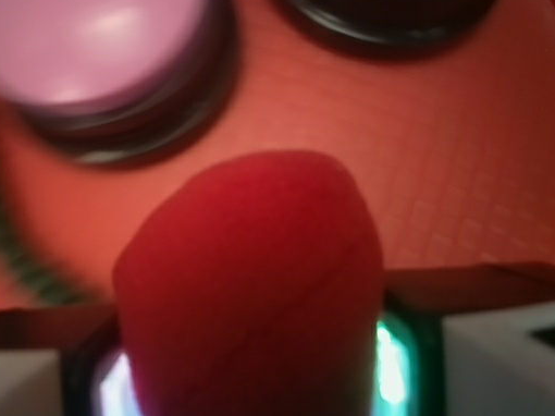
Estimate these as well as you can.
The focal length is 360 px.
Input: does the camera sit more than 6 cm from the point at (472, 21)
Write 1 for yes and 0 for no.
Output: 1
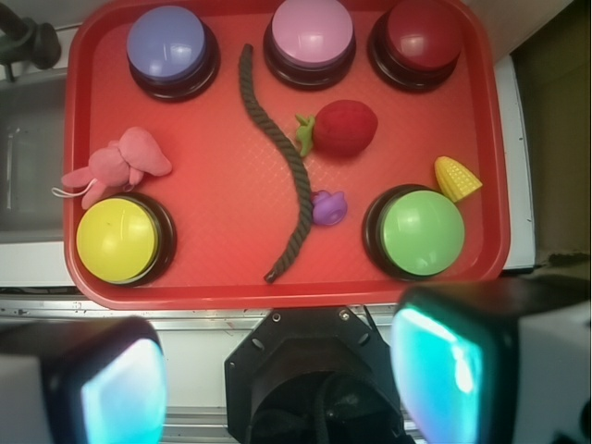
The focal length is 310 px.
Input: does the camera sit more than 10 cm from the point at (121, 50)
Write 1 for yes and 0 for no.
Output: 1
